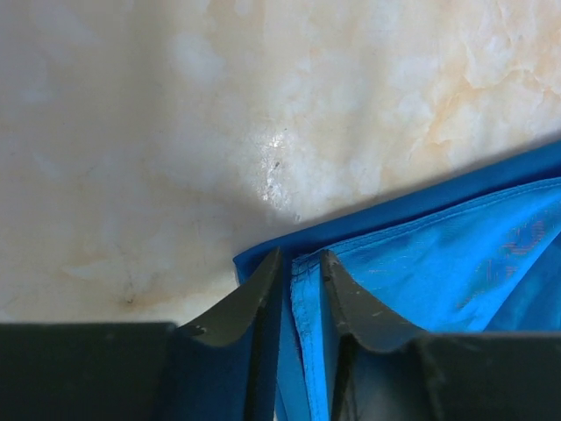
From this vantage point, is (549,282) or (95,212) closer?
(95,212)

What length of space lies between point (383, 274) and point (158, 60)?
0.434 feet

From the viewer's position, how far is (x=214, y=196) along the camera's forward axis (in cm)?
13.6

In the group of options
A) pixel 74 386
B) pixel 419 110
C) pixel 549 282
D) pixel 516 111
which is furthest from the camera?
pixel 549 282

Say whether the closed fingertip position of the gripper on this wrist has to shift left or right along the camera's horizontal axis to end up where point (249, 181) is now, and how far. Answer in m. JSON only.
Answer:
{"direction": "left", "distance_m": 0.020}

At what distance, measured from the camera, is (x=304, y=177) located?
149 mm

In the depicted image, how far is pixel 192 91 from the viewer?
121mm

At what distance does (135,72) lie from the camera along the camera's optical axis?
0.113 metres

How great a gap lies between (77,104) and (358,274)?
0.419ft

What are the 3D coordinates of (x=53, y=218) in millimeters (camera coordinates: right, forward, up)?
(-68, 117, -2)

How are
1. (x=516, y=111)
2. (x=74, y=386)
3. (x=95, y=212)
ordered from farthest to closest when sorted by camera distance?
1. (x=516, y=111)
2. (x=95, y=212)
3. (x=74, y=386)

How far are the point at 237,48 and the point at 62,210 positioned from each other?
0.074 metres

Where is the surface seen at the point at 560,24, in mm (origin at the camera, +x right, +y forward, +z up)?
(142, 182, 94)

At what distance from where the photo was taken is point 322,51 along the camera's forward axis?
0.135 meters

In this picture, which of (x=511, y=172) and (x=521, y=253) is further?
(x=521, y=253)

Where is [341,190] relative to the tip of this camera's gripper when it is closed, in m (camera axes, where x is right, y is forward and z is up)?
(0.017, 0.010, 0.028)

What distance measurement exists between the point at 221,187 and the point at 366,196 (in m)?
0.066

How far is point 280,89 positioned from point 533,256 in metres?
0.195

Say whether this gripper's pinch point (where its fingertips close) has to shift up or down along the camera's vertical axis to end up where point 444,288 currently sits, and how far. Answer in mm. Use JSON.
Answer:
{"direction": "down", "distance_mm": 24}

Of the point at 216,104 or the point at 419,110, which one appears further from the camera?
the point at 419,110

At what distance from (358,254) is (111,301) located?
0.100m

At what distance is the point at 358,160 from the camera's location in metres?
0.157

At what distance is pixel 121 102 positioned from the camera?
0.114 m

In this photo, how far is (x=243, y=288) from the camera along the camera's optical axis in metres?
0.103

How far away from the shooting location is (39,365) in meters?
0.033

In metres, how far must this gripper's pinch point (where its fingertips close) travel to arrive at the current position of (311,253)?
0.009

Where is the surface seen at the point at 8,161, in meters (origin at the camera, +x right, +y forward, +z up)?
(-0.075, 0.108, 0.013)
